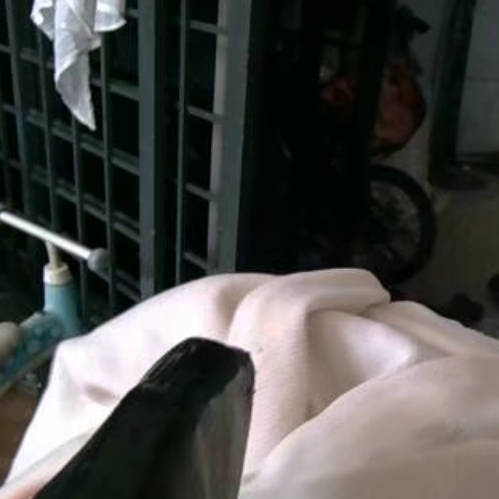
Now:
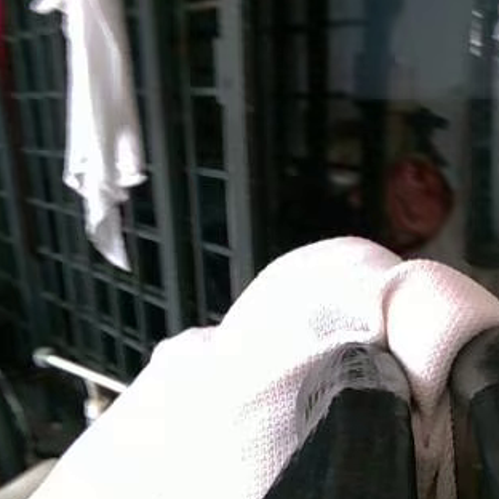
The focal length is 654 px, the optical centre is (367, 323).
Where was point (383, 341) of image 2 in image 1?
moved
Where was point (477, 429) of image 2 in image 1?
on the gripper
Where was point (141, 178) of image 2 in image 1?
[120, 23]
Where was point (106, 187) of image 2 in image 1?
[77, 29]
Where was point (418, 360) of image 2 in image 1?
moved
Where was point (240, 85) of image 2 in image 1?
out of view
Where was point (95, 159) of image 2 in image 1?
out of view
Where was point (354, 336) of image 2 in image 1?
moved
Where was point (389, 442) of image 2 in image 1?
on the gripper
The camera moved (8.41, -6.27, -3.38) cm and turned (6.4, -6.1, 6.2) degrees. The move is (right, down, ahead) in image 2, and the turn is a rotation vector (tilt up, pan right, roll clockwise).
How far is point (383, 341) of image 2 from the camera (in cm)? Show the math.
Same point in image 1: it moved, so can't triangulate
Depth ≈ 9.0 cm
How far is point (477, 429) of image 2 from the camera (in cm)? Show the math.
Same point in image 1: it moves with the camera, so can't triangulate
Depth ≈ 7.0 cm
